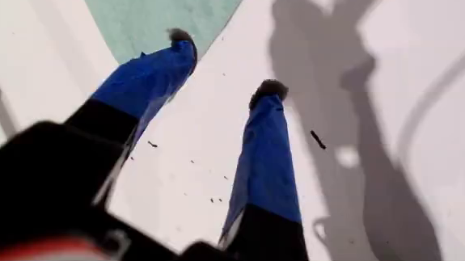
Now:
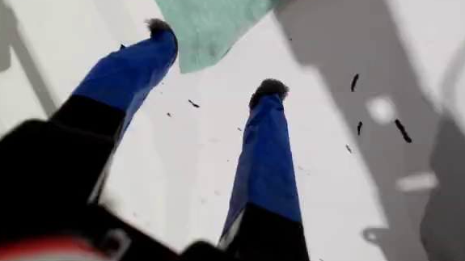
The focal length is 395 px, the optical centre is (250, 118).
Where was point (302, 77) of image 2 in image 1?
[237, 108]
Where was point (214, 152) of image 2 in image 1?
[173, 188]
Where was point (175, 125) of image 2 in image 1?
[137, 168]
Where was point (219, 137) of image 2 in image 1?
[176, 173]
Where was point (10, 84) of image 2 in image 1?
out of view
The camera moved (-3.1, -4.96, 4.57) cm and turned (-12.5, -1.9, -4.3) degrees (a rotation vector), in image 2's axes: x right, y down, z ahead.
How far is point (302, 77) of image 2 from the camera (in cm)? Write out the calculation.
In image 1: (237, 108)
Lens distortion: small
With the camera's turn undone = (237, 108) rotated by (12.5, 1.9, 4.3) degrees = (254, 19)
Parallax in y = 19 - 77 = -58 px
Pixels from centre = 19 - 118 = -99 px
Depth = (focal length · move down - pixels from centre · move ahead) / parallax = (395 · (-4.96) - (-99) · 4.57) / (-58) = (-1959.2 - (-452.43)) / (-58) = -1506.77 / (-58) = 26.0 cm
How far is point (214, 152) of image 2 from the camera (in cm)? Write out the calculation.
In image 1: (173, 188)
Lens distortion: small
With the camera's turn undone = (173, 188) rotated by (12.5, 1.9, 4.3) degrees = (186, 96)
Parallax in y = 96 - 152 = -56 px
Pixels from centre = 96 - 118 = -22 px
Depth = (focal length · move down - pixels from centre · move ahead) / parallax = (395 · (-4.96) - (-22) · 4.57) / (-56) = (-1959.2 - (-100.54)) / (-56) = -1858.66 / (-56) = 33.2 cm
